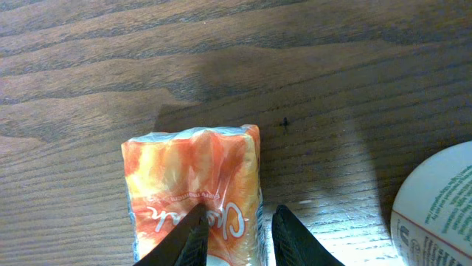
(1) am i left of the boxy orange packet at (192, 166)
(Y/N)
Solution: N.
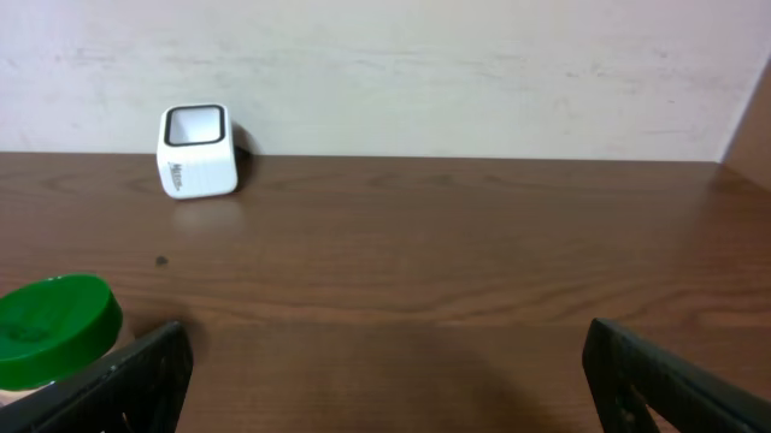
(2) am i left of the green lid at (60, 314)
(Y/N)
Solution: N.
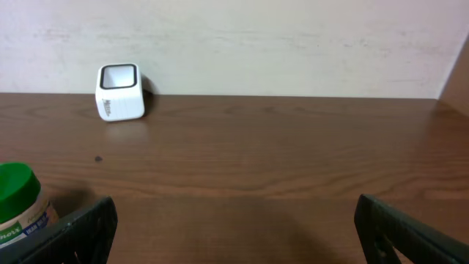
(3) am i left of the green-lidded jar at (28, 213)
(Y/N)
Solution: N.
